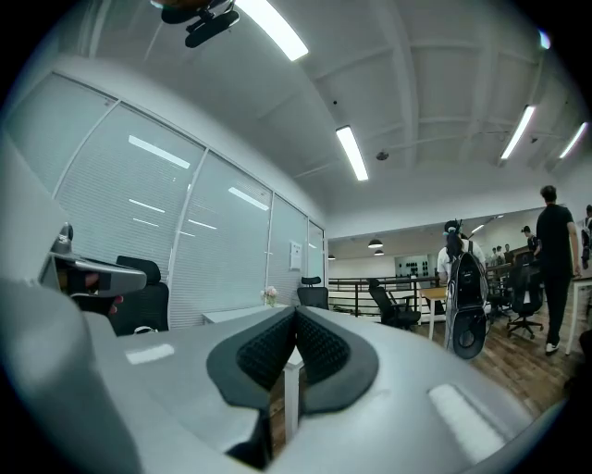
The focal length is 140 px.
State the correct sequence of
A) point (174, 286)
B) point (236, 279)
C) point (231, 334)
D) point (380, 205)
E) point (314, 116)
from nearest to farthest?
point (231, 334) → point (174, 286) → point (236, 279) → point (314, 116) → point (380, 205)

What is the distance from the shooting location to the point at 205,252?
46.23 inches

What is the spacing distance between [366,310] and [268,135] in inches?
181.11

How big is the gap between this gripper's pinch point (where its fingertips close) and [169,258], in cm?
127.8

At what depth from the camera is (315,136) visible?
2252 millimetres

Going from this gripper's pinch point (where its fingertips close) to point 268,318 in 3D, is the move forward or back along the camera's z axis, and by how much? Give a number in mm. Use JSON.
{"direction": "back", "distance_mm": 24}

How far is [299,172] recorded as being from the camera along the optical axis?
2.879m

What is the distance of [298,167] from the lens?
289.1 cm

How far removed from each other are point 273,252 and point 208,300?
103.8cm

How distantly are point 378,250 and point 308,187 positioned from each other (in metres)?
3.839

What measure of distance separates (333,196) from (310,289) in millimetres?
2795

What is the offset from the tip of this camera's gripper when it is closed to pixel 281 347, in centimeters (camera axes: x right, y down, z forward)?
(-0.1, 2.1, -2.7)

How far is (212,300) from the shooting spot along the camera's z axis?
114.4cm

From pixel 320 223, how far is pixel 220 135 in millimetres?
2739

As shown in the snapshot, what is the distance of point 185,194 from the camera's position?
1051mm

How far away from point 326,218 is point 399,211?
186.6 centimetres

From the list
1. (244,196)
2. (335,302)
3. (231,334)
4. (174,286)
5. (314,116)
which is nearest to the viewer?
(231,334)

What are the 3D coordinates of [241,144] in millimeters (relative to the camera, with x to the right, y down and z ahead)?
(-711, -1260, 1635)

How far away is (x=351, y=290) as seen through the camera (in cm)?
353.5

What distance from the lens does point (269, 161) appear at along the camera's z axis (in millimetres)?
2103

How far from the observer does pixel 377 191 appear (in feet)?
10.485

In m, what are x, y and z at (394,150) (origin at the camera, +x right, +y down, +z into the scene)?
(2.119, -1.845, 2.306)

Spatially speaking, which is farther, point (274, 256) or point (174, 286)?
point (274, 256)

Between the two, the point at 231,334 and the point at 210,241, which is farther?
the point at 210,241

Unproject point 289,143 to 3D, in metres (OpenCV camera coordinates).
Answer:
(-0.102, -1.826, 2.432)

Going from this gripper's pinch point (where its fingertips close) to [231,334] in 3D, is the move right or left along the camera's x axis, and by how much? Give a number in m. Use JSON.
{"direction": "left", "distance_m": 0.023}
